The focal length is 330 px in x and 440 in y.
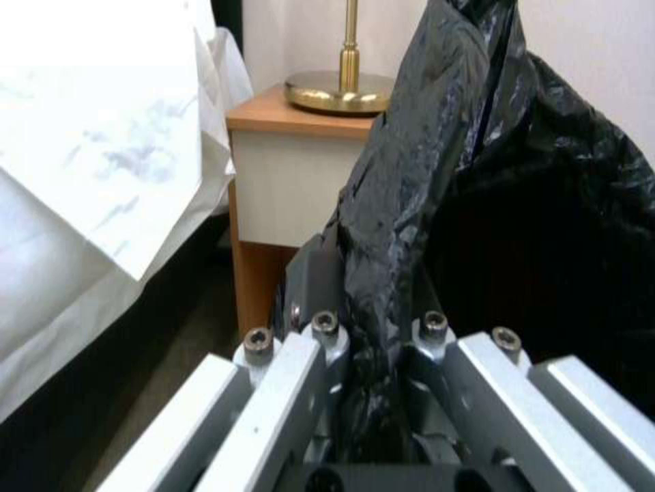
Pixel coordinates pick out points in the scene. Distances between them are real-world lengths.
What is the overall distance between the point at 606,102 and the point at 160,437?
1016mm

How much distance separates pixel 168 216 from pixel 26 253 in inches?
3.72

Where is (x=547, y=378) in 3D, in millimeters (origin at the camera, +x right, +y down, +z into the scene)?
(51, 23, 75)

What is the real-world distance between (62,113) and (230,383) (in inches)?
9.54

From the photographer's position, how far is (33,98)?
0.730 ft

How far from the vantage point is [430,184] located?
0.098 meters

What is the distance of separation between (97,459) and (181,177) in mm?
525

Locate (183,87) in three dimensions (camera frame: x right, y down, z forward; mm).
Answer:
(-121, -101, 282)

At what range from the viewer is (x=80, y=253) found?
0.854 feet

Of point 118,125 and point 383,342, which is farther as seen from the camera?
point 118,125

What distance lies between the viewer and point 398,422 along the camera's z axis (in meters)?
0.090

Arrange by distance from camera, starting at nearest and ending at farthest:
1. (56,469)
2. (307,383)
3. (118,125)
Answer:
1. (307,383)
2. (118,125)
3. (56,469)

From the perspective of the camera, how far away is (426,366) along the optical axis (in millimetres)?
93

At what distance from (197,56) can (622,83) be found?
3.011 ft

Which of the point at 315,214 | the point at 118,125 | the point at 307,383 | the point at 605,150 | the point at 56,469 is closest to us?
the point at 307,383

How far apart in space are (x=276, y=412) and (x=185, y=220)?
37.6 centimetres

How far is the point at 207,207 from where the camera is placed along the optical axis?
435mm

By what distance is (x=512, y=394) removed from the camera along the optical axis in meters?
0.069

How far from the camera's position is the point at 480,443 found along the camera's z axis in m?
0.077

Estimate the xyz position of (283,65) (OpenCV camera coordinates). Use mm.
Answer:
(-105, -337, 832)

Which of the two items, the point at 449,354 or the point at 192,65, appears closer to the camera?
the point at 449,354

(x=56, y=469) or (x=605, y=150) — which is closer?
(x=605, y=150)

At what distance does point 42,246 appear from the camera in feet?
0.777
